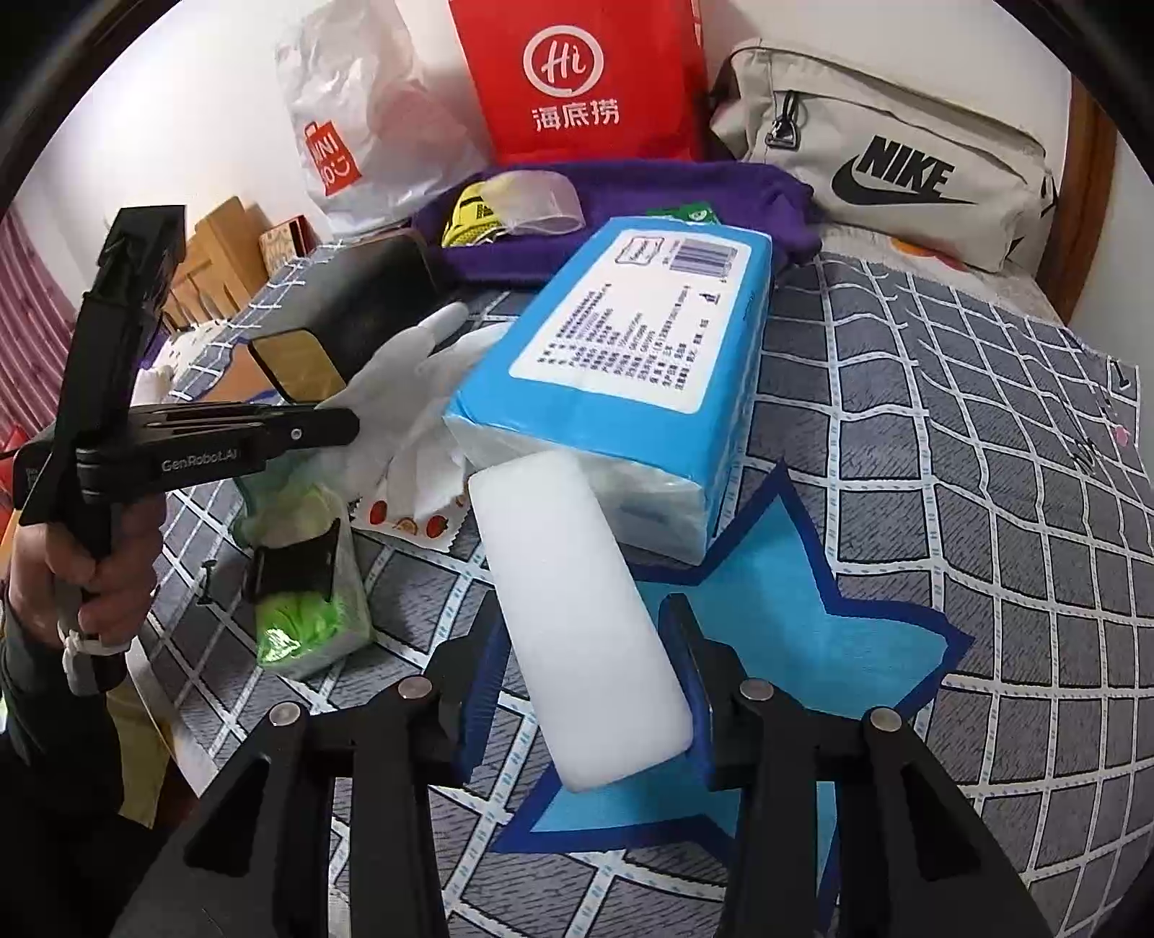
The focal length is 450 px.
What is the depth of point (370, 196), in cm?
38.8
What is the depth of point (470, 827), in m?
0.111
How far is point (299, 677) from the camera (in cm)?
14.7
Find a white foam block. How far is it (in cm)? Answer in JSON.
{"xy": [606, 698], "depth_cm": 8.0}
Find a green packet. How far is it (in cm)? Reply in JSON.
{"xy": [699, 213], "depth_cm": 30.3}
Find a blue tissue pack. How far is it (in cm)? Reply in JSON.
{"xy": [627, 366], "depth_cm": 13.4}
